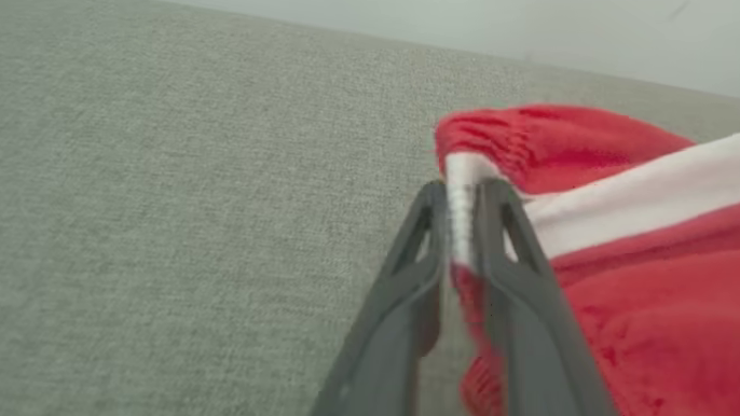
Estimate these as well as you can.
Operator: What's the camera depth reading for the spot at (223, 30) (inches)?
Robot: The spot at (223, 30) appears at a camera distance of 10.5 inches.
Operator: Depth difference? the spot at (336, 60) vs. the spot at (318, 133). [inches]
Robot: Relative to the camera, the spot at (336, 60) is deeper than the spot at (318, 133) by 2.2 inches.
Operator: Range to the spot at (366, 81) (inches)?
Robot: The distance between the lens and the spot at (366, 81) is 9.3 inches.
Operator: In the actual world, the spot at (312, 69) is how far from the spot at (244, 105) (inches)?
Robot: The distance from the spot at (312, 69) to the spot at (244, 105) is 1.8 inches.
